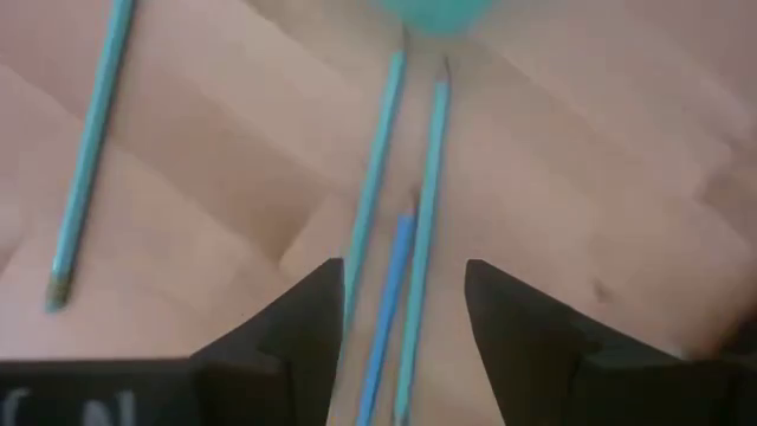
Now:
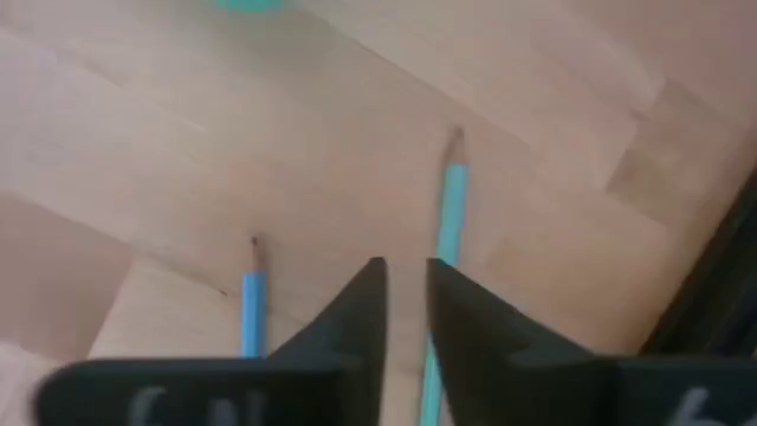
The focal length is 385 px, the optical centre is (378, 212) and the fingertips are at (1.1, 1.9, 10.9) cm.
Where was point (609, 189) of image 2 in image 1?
[695, 199]
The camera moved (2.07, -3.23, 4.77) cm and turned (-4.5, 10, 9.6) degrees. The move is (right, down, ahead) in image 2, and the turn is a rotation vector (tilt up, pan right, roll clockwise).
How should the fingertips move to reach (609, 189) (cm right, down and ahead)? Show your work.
In image 1: (695, 199)
Lens distortion: small
Corrected for the turn = (695, 199) rotated by (4.5, -10, -9.6) degrees = (590, 130)
Shift in y = 130 - 189 = -59 px
Pixels from centre = 130 - 212 = -82 px
Depth = (focal length × move down - pixels from centre × move ahead) / shift = (385 × (-3.23) - (-82) × 4.77) / (-59) = (-1243.55 - (-391.14)) / (-59) = -852.41 / (-59) = 14.4 cm
Right of the camera ≈ 8.8 cm
Down from the camera ≈ -0.9 cm
From the fingertips = (right, down, depth) - fingertips = (8.8, -0.9, 14.4) - (1.1, 1.9, 10.9) = (7.7, -2.8, 3.5) cm
Between the fingers? no
